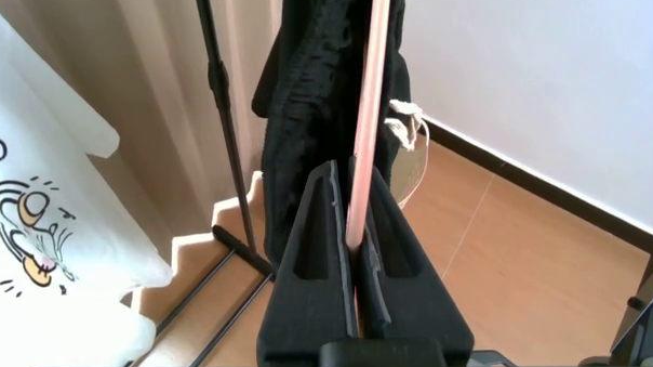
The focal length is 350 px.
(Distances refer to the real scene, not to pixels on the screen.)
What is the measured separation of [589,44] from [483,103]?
1.432 feet

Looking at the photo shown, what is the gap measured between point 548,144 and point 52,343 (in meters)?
1.692

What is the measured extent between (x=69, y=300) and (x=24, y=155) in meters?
0.210

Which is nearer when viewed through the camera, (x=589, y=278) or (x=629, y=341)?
(x=629, y=341)

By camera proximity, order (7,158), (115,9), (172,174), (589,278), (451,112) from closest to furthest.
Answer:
(7,158)
(115,9)
(172,174)
(589,278)
(451,112)

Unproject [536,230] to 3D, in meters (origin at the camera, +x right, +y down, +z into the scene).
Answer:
(0.888, 0.197, 1.490)

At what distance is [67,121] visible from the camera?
0.518 metres

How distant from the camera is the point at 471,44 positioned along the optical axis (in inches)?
56.01

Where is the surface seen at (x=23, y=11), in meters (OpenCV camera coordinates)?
(-0.483, -0.274, 0.535)

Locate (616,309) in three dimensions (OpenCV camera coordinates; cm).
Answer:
(105.5, 45.7, 128.0)

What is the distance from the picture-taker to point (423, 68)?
64.55 inches

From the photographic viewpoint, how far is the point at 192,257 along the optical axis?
1280mm

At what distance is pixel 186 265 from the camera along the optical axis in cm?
125.7

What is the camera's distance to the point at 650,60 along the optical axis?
1.092 m

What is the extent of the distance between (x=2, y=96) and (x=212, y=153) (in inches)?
25.00

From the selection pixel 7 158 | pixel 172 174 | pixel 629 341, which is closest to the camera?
pixel 629 341

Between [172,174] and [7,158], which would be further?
[172,174]

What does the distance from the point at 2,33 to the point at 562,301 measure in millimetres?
1671

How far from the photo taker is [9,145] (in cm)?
41.7

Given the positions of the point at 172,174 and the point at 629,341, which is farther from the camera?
the point at 172,174

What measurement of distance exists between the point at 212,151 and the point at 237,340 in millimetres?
623

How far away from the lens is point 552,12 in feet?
3.852

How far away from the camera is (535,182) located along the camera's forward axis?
1577 mm
